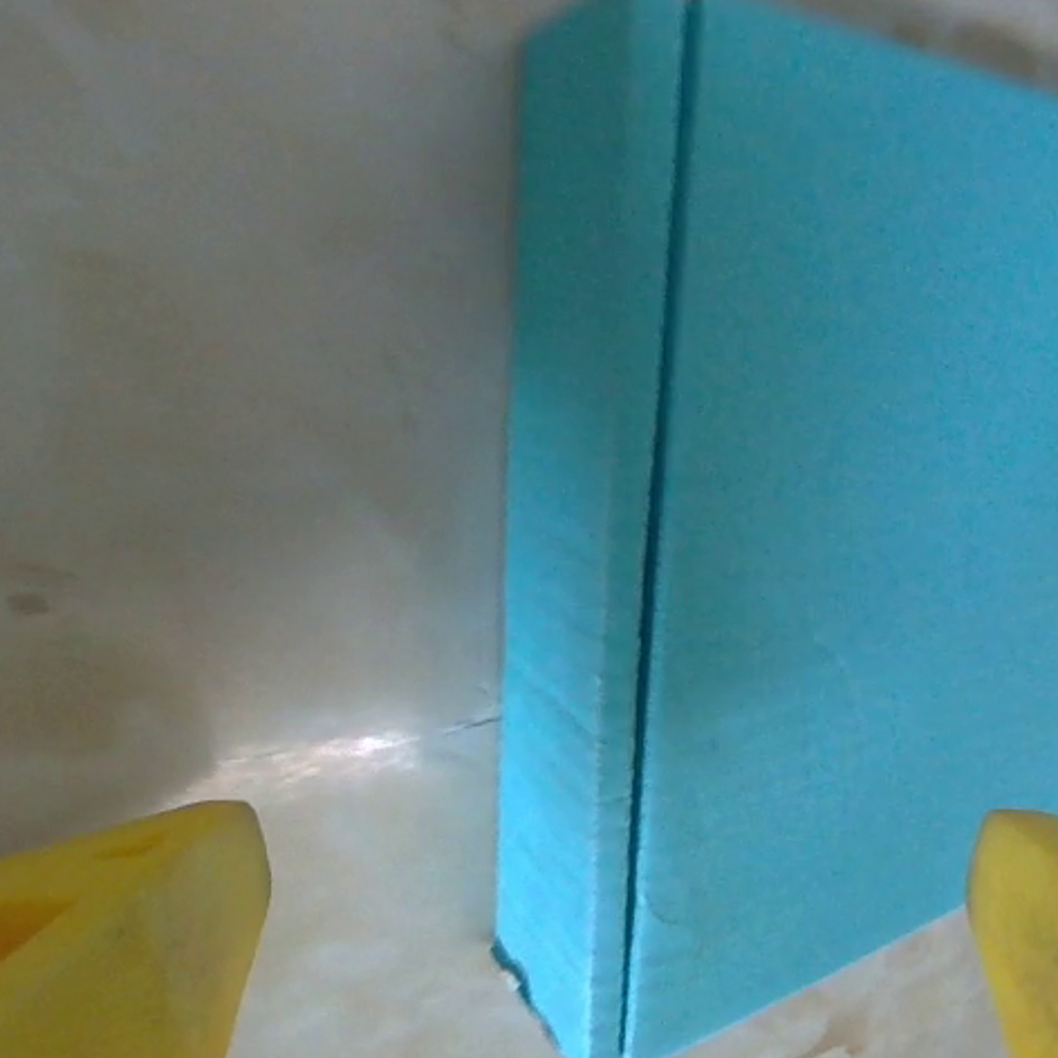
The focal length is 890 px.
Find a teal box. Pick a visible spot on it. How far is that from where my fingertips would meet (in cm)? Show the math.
Where the fingertips would meet: at (618, 851), depth ≈ 9.4 cm
Teal box: at (926, 409), depth ≈ 11.7 cm
Forward = object depth − fingertip depth = 11.7 − 9.4 = 2.3 cm
Right of the fingertips ≈ 4.1 cm
Down from the fingertips ≈ -5.0 cm
Distance = √(forward² + right² + down²) = √(2.3² + 4.1² + (-5.0)²) = 6.9 cm
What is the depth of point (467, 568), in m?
0.116
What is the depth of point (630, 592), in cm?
9.9
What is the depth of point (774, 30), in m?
0.089
